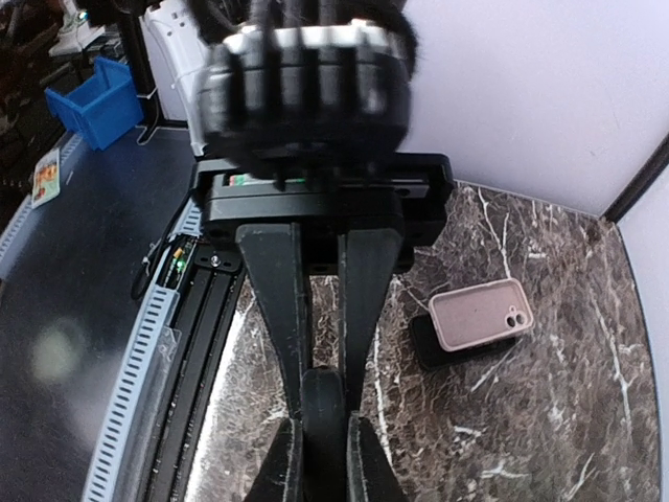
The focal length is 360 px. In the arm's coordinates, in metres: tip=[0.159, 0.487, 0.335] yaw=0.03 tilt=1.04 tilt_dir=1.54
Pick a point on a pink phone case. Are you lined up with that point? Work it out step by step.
Pink phone case: at (488, 313)
Going straight down, the gripper lands at: (300, 456)
Error right in the image ≈ 0.245 m
Error up in the image ≈ 0.168 m
Image right, in the arm's axes = (cos(yaw), sin(yaw)) = (cos(0.03), sin(0.03)) = (1.000, 0.030)
Image up, in the arm's axes = (-sin(yaw), cos(yaw)) = (-0.030, 1.000)
Move = error right × image right + error up × image up = 0.245 × (1.000, 0.030) + 0.168 × (-0.030, 1.000) = (0.240, 0.175) m
Target = tip + move = (0.159, 0.487) + (0.240, 0.175) = (0.399, 0.662) m
Distance to move = √(0.240² + 0.175²) = 0.297 m
Lined up (within 0.02 m)? 0.297 ≥ 0.02, so no
